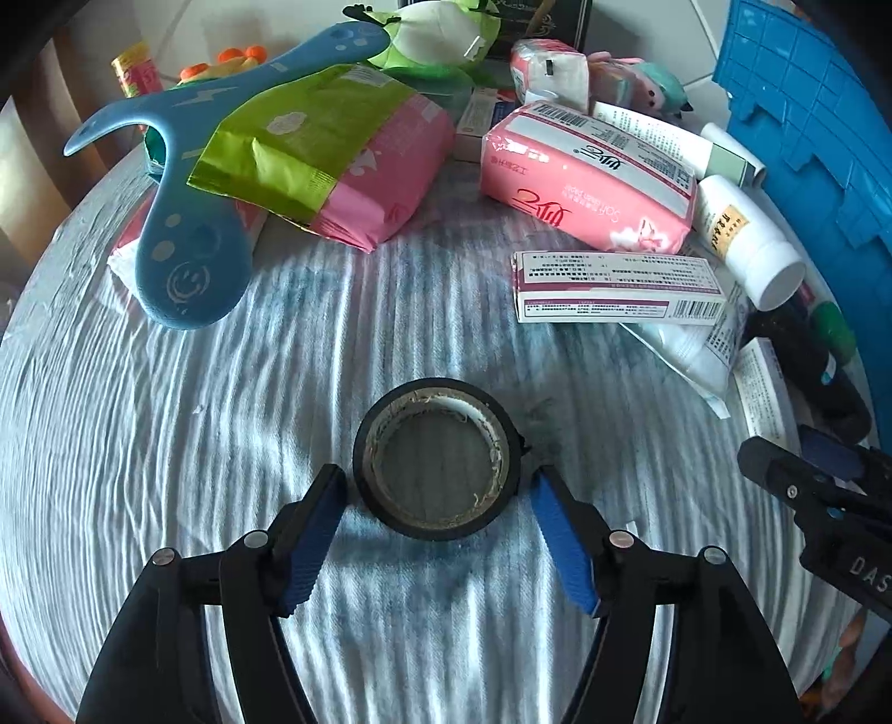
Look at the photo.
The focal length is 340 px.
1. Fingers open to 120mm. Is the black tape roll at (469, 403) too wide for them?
No.
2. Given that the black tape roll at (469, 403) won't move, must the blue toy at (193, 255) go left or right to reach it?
Right.
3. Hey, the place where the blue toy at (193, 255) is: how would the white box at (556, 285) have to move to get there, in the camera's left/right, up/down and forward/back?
Left 143mm, up 10mm, back 28mm.
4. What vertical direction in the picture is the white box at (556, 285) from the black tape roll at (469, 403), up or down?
Up.
